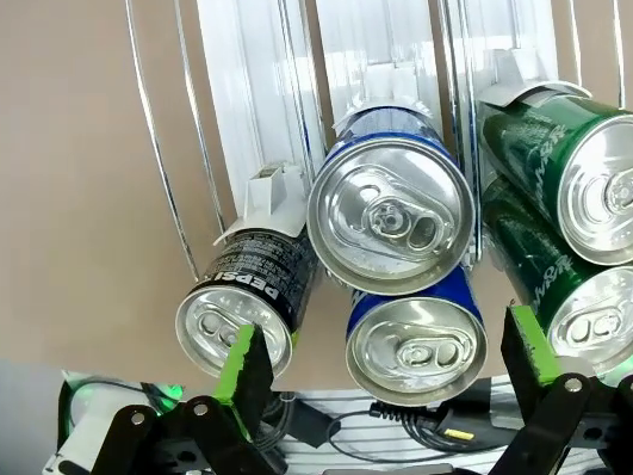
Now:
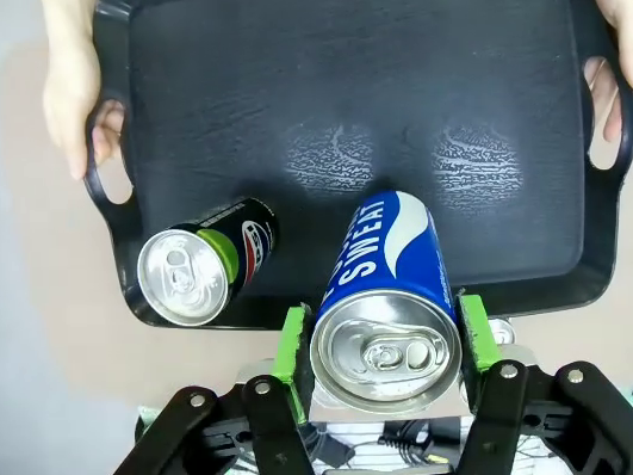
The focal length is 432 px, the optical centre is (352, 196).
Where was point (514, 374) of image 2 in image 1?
on the gripper
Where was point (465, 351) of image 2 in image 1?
on the gripper
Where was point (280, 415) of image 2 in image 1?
on the gripper
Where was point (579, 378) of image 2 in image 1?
on the gripper
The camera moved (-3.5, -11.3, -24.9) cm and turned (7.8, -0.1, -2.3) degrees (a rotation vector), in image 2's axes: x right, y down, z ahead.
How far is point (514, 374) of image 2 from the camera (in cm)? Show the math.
Match in image 1: it moves with the camera, so can't triangulate
Depth by eye ~ 9.6 cm
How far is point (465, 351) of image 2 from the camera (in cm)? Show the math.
Match in image 1: it moves with the camera, so can't triangulate
Depth by eye ~ 12.2 cm
